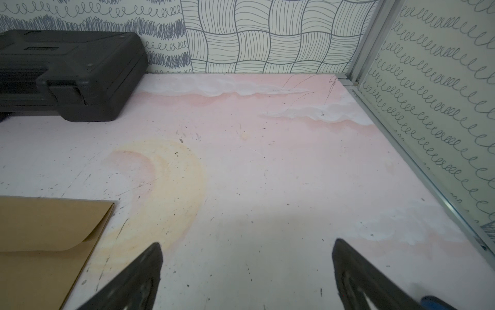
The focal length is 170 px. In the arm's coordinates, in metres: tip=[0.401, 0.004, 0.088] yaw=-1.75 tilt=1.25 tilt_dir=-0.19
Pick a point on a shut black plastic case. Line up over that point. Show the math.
Shut black plastic case: pixel (69, 75)
Going straight down, the gripper lands at: (242, 281)
Gap right in the image ≈ -0.225 m
Gap up in the image ≈ 0.185 m
Image right, in the arm's axes = (cos(yaw), sin(yaw)) = (cos(-1.75), sin(-1.75)) = (-0.178, -0.984)
Image up, in the arm's axes = (-sin(yaw), cos(yaw)) = (0.984, -0.178)
Move = gap right × image right + gap up × image up = -0.225 × (-0.178, -0.984) + 0.185 × (0.984, -0.178) = (0.222, 0.188) m
Target = tip + move = (0.401, 0.004) + (0.222, 0.188) = (0.623, 0.192) m
Distance to move = √(0.222² + 0.188²) = 0.291 m
Lined up before the move (within 0.02 m)? 0.291 ≥ 0.02, so no
